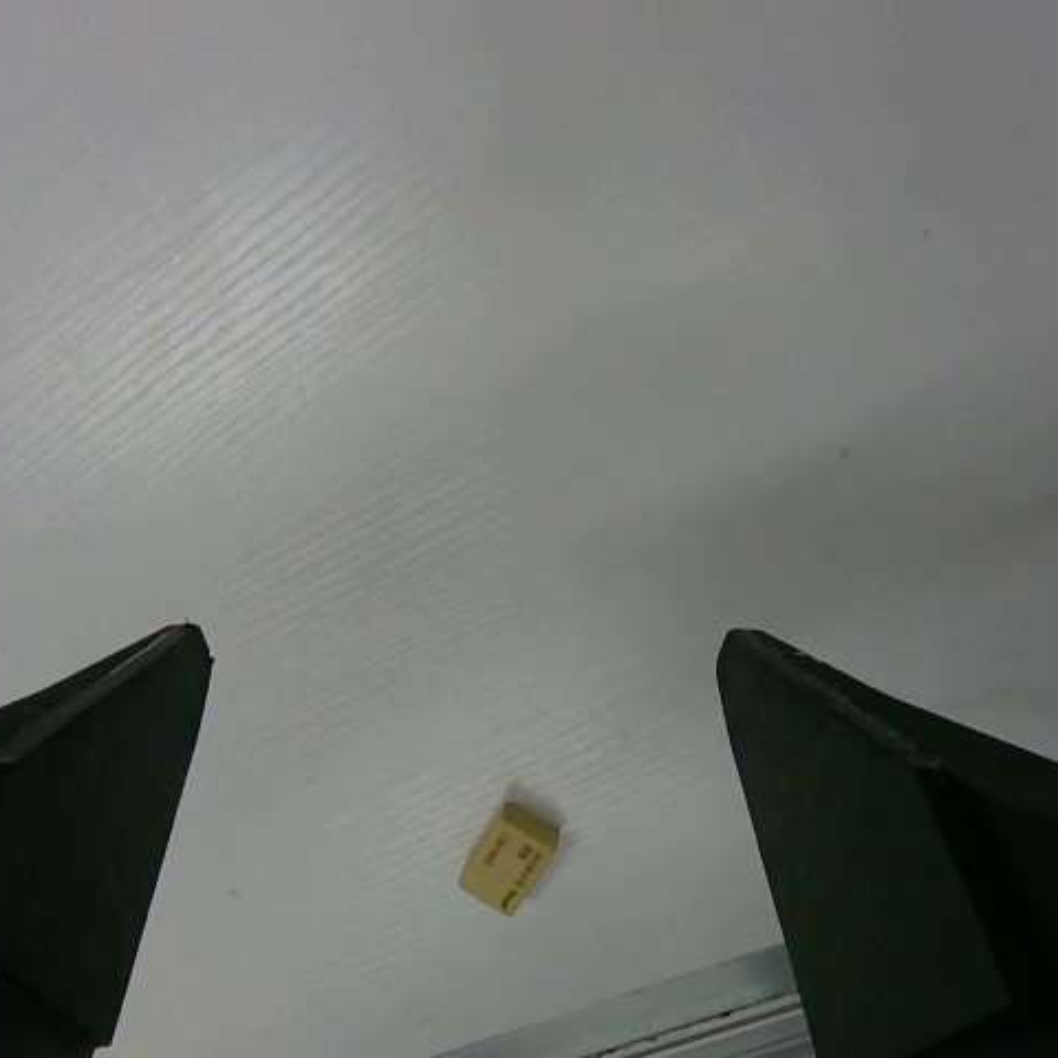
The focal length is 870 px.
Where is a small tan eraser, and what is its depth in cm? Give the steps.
Location: (505, 865)
Edge pixels: (483, 902), (537, 816)
Apparent span = sqrt((537 - 483)^2 + (902 - 816)^2) = 102 px
Real span: about 3.5 cm
Depth = focal length * real span / apparent span = 870 * 3.5 / 102 = 29.9 cm
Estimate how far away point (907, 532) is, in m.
0.248
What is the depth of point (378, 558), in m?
0.286
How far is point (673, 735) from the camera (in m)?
0.278
